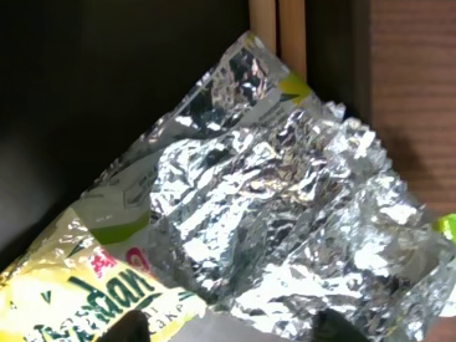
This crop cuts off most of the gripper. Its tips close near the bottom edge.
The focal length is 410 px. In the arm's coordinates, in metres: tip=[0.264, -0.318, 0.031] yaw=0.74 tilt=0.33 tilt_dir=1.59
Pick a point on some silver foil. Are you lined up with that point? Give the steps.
Silver foil: at (293, 235)
Where the gripper would land: (214, 297)
Offset right in the image ≈ 0.021 m
Offset up in the image ≈ 0.017 m
Image right, in the arm's axes = (cos(yaw), sin(yaw)) = (cos(0.74), sin(0.74)) = (0.738, 0.674)
Image up, in the arm's axes = (-sin(yaw), cos(yaw)) = (-0.674, 0.738)
Move = offset right * image right + offset up * image up = 0.021 * (0.738, 0.674) + 0.017 * (-0.674, 0.738) = (0.004, 0.027) m
New position = tip + move = (0.264, -0.318) + (0.004, 0.027) = (0.268, -0.291) m
Length of the move = sqrt(0.004^2 + 0.027^2) = 0.027 m
Lined up (within 0.02 m)? 0.027 >= 0.02, so no
